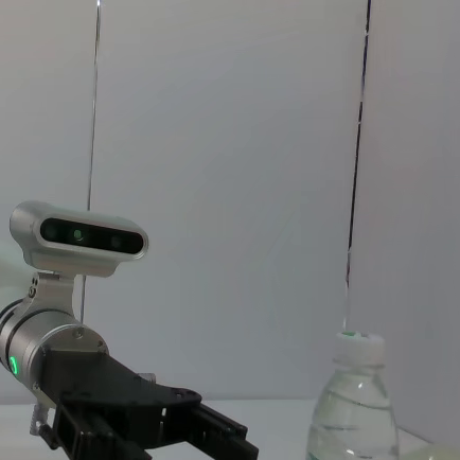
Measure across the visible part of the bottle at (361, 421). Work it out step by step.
Real size ≈ 5.2 cm
Edges: (313, 419), (395, 424)
Size in the image = √((395 − 313)² + (424 − 419)²) = 82 px
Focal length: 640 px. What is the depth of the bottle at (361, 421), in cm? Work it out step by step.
Depth = focal length × real size / size in the image = 640 × 5.2 / 82 = 40.6 cm
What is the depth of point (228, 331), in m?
0.939
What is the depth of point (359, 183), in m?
0.962
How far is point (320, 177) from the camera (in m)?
0.957
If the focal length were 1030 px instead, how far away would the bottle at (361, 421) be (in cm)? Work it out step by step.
Depth = focal length × real size / size in the image = 1030 × 5.2 / 82 = 65.3 cm
